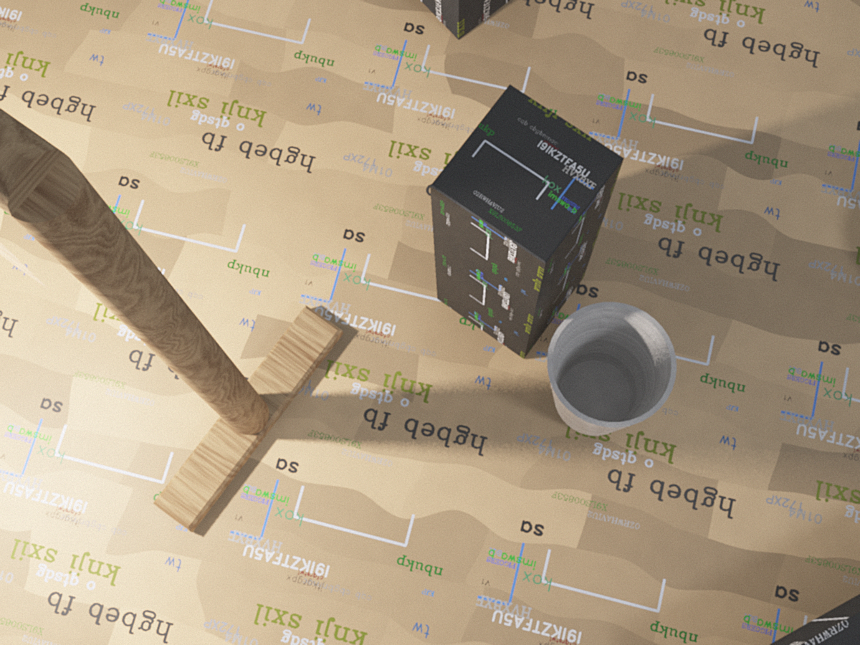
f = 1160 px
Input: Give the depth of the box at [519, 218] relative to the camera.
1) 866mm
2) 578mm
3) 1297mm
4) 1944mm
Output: 2
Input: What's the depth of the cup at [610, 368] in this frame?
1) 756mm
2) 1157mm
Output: 1
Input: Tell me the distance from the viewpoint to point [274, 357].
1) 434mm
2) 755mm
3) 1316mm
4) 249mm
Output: 2
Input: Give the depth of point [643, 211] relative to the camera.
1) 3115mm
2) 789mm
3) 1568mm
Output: 2
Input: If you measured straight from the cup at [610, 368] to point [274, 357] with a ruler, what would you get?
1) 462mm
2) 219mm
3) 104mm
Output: 2
